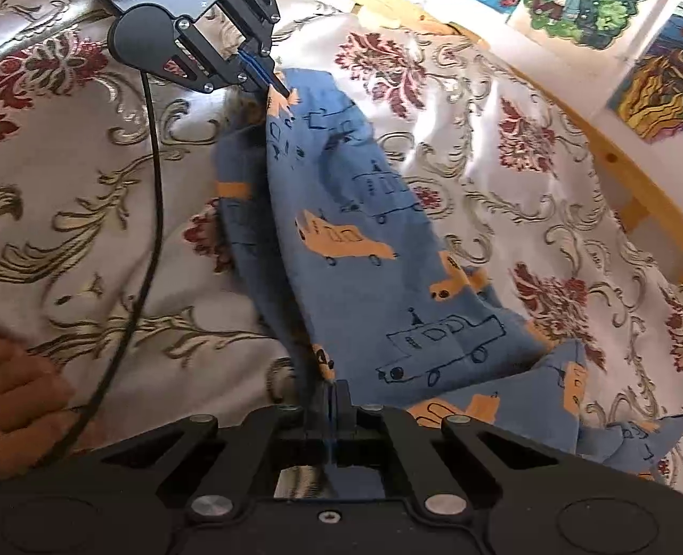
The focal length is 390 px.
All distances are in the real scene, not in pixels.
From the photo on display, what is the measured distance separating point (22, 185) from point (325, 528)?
21.8cm

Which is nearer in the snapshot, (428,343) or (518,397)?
(518,397)

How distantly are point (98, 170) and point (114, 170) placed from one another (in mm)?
12

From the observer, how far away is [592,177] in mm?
545

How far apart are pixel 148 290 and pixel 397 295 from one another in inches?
6.00

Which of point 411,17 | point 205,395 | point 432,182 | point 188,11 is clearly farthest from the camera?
point 411,17

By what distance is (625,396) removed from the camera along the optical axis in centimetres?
32.6

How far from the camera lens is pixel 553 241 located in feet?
1.56

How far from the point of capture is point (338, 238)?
274mm

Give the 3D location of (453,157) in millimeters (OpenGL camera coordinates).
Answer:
(148, 160, -498)

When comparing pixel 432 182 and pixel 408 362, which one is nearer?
pixel 408 362

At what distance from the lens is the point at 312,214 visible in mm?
278

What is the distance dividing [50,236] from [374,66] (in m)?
0.42

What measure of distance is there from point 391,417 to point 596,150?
0.83 meters

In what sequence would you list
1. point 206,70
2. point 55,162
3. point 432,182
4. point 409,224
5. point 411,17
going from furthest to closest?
point 411,17, point 432,182, point 409,224, point 206,70, point 55,162

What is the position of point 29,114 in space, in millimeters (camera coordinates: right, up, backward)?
(-196, 107, -179)

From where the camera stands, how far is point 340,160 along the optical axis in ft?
1.08

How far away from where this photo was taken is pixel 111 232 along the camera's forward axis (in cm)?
18.4

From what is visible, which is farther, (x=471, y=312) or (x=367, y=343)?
(x=471, y=312)

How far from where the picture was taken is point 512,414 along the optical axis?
0.18 meters

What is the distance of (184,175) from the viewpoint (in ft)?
0.80

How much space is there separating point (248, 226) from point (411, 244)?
125mm

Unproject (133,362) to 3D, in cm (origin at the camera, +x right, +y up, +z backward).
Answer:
(-8.8, -3.5, -14.9)
